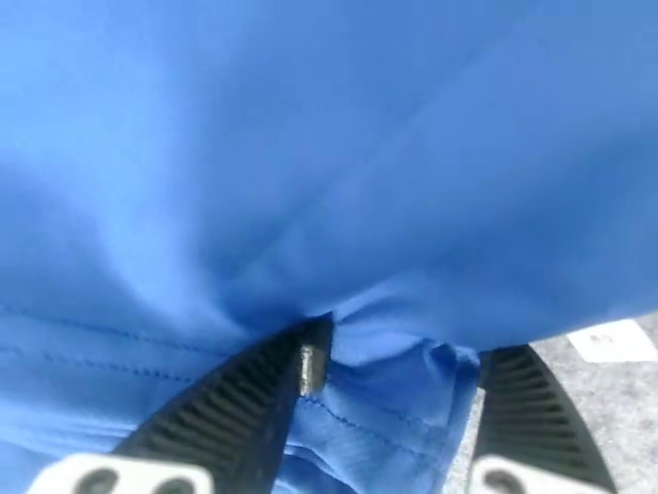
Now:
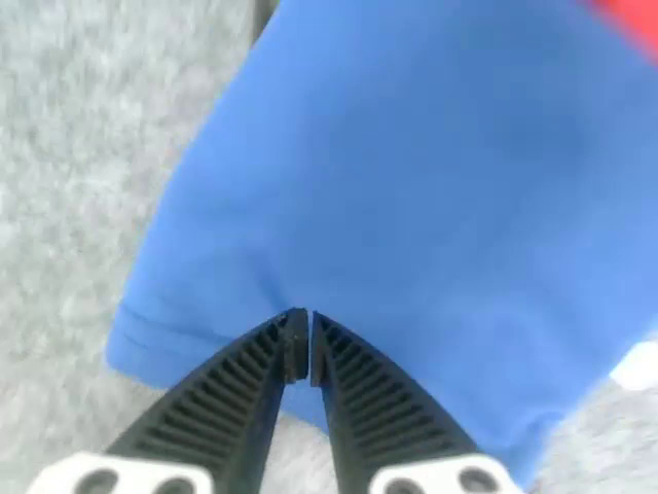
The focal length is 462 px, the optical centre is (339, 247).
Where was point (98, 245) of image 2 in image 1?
out of view
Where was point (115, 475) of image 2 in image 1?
on the gripper
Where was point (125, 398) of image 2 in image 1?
out of view
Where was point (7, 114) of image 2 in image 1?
out of view
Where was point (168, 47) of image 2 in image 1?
out of view
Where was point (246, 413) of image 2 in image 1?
on the gripper
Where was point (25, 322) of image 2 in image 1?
out of view
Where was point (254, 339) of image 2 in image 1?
on the gripper
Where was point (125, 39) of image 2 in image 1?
out of view
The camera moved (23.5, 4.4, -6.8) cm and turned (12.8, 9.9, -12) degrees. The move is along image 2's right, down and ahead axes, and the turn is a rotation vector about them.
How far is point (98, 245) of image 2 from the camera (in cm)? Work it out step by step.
In image 1: out of view, so can't triangulate
Depth ≈ 18.7 cm
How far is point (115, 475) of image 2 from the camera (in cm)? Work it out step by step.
In image 1: it moves with the camera, so can't triangulate
Depth ≈ 7.2 cm
